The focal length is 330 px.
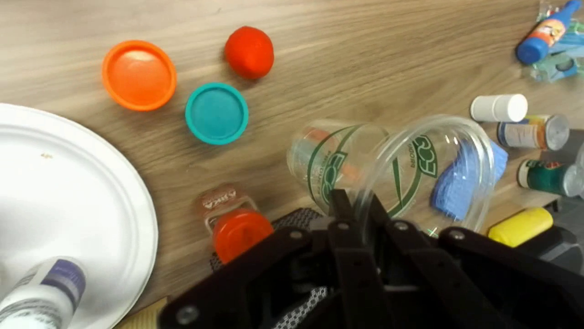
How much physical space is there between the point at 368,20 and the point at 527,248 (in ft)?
1.290

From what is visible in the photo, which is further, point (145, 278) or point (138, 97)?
point (145, 278)

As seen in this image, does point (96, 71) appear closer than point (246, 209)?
No

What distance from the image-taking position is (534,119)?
421 mm

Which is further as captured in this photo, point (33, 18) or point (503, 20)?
point (503, 20)

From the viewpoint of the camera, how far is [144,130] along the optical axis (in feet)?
0.998

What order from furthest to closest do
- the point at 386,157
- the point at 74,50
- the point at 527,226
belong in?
1. the point at 527,226
2. the point at 74,50
3. the point at 386,157

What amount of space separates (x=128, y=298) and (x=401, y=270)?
0.280 metres

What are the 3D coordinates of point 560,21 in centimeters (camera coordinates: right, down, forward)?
(34.9, -18.8, 43.7)

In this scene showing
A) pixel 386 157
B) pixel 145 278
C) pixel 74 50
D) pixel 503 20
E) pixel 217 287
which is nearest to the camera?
pixel 217 287

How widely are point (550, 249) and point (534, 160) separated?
0.133m

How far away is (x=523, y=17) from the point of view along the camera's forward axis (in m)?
0.451

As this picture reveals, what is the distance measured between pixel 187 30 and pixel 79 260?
8.97 inches

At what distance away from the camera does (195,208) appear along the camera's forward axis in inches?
13.02

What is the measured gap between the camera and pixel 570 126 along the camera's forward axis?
0.521 metres

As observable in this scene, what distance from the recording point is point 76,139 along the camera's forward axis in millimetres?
271

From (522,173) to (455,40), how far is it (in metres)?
0.219

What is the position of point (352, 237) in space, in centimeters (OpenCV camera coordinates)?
(2.1, 2.5, 11.9)

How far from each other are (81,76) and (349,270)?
288mm

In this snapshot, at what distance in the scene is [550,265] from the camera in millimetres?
104

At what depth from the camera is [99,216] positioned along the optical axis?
299 mm

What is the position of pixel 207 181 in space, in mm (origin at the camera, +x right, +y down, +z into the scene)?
(-85, 15, 332)

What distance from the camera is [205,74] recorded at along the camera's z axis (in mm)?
316
